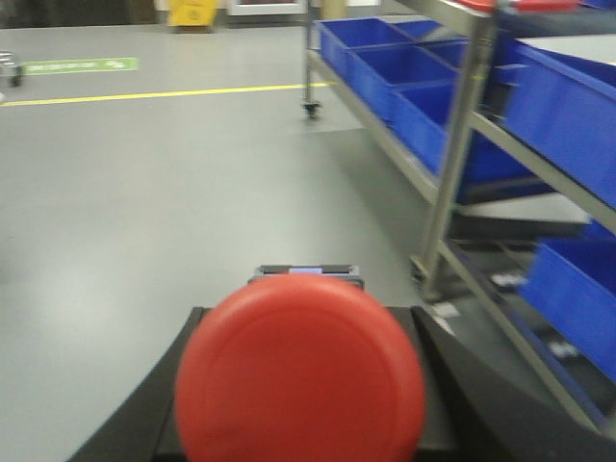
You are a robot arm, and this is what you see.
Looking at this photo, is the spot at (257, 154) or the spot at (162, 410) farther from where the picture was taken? The spot at (257, 154).
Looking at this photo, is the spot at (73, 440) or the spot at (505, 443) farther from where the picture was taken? The spot at (73, 440).
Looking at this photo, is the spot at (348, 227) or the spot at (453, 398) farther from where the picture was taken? The spot at (348, 227).
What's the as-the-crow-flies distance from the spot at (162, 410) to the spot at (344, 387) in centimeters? 3.1 centimetres.
